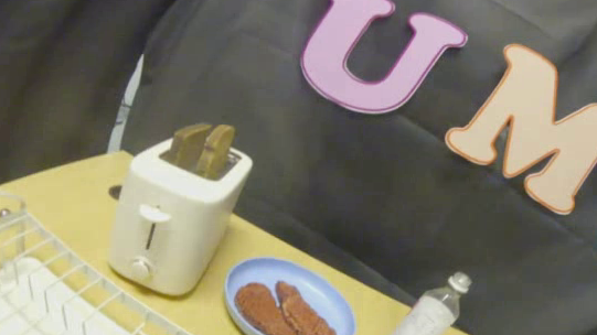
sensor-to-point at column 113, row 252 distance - 43.7 centimetres.
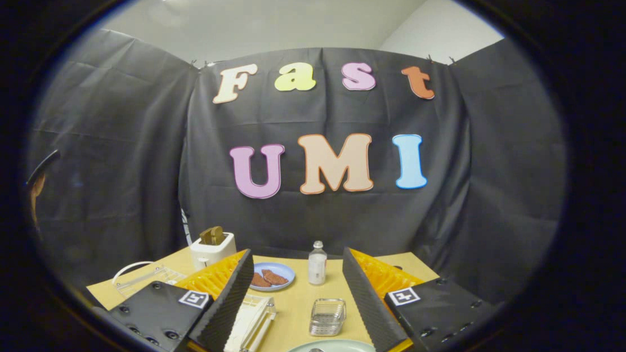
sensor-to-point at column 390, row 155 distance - 86.3 centimetres.
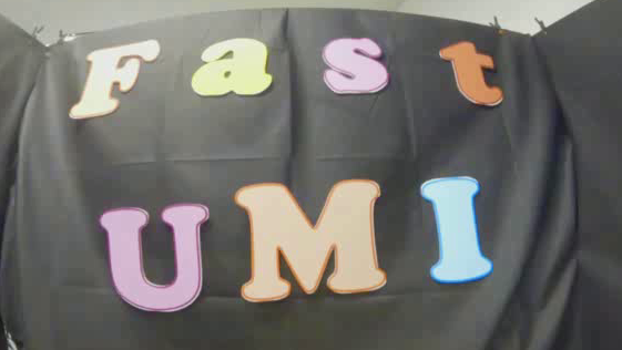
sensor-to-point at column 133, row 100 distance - 102.0 centimetres.
